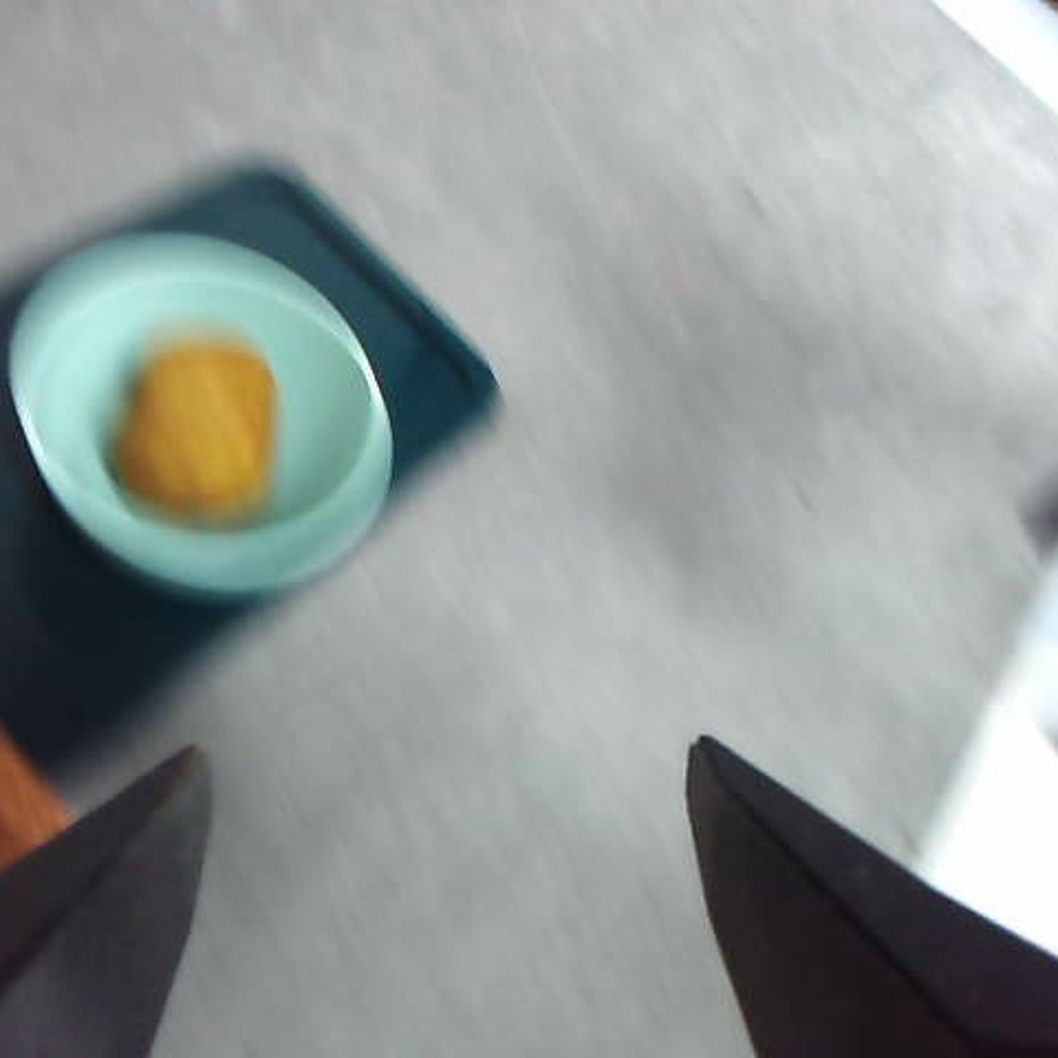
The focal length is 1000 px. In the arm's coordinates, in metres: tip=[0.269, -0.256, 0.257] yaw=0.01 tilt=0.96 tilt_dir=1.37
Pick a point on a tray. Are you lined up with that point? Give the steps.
Tray: pixel (417, 355)
Where the gripper would land if it went straight down: (245, 1020)
Offset right in the picture ≈ 0.047 m
Offset up in the picture ≈ 0.272 m
Picture right, in the arm's axes = (cos(yaw), sin(yaw)) = (cos(0.01), sin(0.01)) = (1.000, 0.010)
Picture up, in the arm's axes = (-sin(yaw), cos(yaw)) = (-0.010, 1.000)
Move = offset right · picture right + offset up · picture up = 0.047 · (1.000, 0.010) + 0.272 · (-0.010, 1.000) = (0.044, 0.272) m
Goal = tip + move = (0.269, -0.256) + (0.044, 0.272) = (0.313, 0.016) m
Distance to move = √(0.044² + 0.272²) = 0.276 m
Lined up (within 0.02 m)? 0.276 ≥ 0.02, so no
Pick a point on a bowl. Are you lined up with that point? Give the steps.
Bowl: pixel (65, 441)
Where the gripper would land if it went straight down: (245, 1020)
Offset right in the picture ≈ -0.085 m
Offset up in the picture ≈ 0.173 m
Picture right, in the arm's axes = (cos(yaw), sin(yaw)) = (cos(0.01), sin(0.01)) = (1.000, 0.010)
Picture up, in the arm's axes = (-sin(yaw), cos(yaw)) = (-0.010, 1.000)
Move = offset right · picture right + offset up · picture up = -0.085 · (1.000, 0.010) + 0.173 · (-0.010, 1.000) = (-0.087, 0.172) m
Goal = tip + move = (0.269, -0.256) + (-0.087, 0.172) = (0.182, -0.084) m
Distance to move = √((-0.087)² + 0.172²) = 0.193 m
Lined up (within 0.02 m)? 0.193 ≥ 0.02, so no
